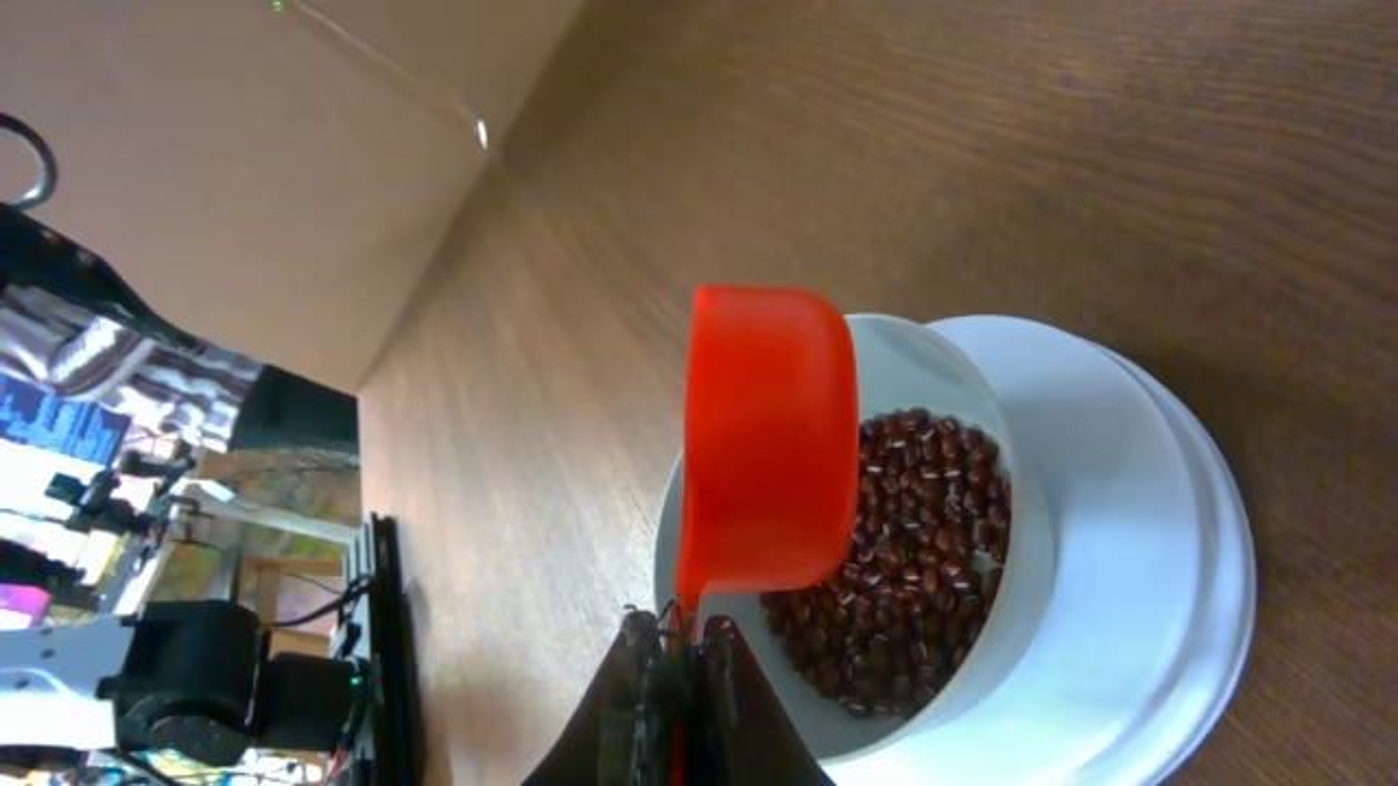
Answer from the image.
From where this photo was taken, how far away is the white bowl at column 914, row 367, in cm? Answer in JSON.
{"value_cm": 20.6}
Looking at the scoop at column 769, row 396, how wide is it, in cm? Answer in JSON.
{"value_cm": 2.5}
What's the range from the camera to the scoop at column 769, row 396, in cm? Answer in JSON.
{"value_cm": 10.0}
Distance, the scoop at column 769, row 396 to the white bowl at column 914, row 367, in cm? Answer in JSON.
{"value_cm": 11.9}
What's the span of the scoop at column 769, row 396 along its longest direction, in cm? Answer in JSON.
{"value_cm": 4.6}
